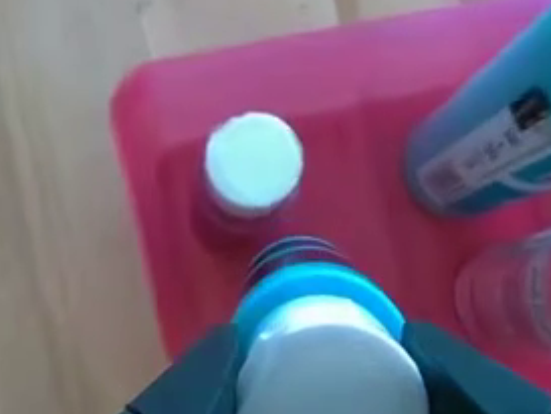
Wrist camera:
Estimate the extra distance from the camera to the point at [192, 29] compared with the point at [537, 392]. 21.5 cm
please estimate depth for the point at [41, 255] 26.6 cm
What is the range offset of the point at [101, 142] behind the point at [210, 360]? 19.2 cm
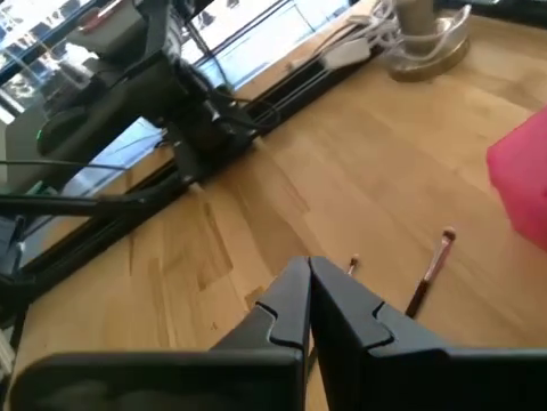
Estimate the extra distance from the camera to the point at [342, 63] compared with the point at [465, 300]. 22.9 cm
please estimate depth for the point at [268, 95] 54.0 cm
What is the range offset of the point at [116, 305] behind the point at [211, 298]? 6.9 cm
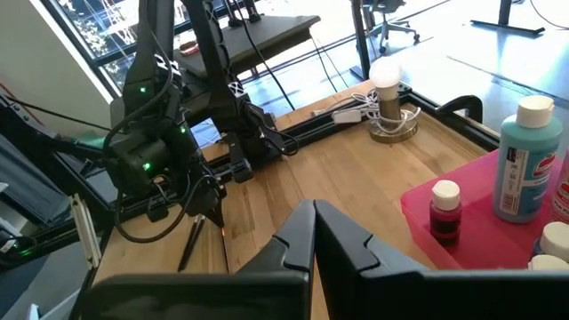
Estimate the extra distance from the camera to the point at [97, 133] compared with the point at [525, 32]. 74.2 cm
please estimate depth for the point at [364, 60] 254.0 cm
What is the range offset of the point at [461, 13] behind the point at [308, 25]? 221.4 cm
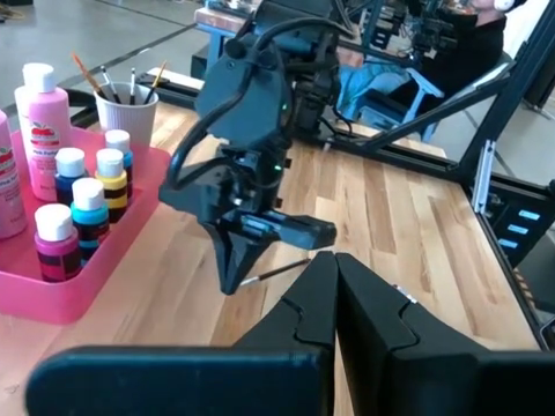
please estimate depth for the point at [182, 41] 416.8 cm
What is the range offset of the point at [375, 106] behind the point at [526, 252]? 112.7 cm
